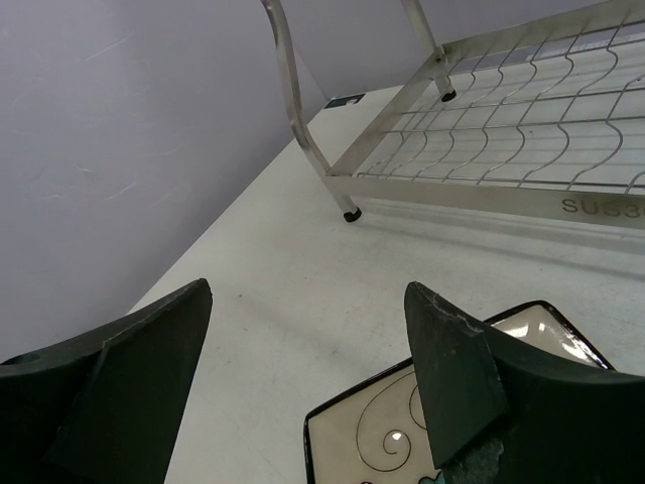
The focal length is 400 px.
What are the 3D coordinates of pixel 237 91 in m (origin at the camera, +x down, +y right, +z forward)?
(-0.318, -0.174, 0.798)

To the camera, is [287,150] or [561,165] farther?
[287,150]

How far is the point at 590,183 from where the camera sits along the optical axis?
13.92 inches

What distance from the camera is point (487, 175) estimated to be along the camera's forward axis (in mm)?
433

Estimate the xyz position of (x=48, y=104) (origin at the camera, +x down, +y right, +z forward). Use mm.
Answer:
(-225, -429, 611)

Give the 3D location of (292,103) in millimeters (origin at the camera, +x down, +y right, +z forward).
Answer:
(-156, -33, 427)

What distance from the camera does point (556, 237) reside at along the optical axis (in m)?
0.336

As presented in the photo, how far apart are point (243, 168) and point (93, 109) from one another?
0.954 ft

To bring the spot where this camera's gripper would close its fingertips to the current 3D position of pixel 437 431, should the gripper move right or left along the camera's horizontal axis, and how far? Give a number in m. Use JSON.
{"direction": "right", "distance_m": 0.038}

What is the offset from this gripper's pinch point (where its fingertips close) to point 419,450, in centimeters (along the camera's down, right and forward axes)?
(12.1, 7.2, 11.7)

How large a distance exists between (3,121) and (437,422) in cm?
73.3

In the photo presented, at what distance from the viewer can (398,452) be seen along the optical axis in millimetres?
273

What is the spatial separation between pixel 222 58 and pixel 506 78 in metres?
0.520

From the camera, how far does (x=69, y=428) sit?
2.66 inches

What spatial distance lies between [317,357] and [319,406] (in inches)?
2.73

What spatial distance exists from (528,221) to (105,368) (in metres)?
0.372

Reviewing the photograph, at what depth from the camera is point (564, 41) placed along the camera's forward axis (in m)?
0.470

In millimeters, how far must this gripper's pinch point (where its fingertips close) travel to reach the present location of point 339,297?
284

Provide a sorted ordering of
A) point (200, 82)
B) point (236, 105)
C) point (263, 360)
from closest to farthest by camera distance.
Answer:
point (263, 360), point (200, 82), point (236, 105)

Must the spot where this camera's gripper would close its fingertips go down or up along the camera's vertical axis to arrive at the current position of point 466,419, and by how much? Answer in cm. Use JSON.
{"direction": "down", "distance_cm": 2.2}

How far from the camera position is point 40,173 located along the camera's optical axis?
62.1cm

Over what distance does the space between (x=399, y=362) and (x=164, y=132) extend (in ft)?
2.016

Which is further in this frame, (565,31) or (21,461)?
(565,31)

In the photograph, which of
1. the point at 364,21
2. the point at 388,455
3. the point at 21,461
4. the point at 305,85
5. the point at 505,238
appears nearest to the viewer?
the point at 21,461

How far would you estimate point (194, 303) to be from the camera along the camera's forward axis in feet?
0.431

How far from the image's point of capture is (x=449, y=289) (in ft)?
1.172

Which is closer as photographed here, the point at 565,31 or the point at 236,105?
the point at 565,31
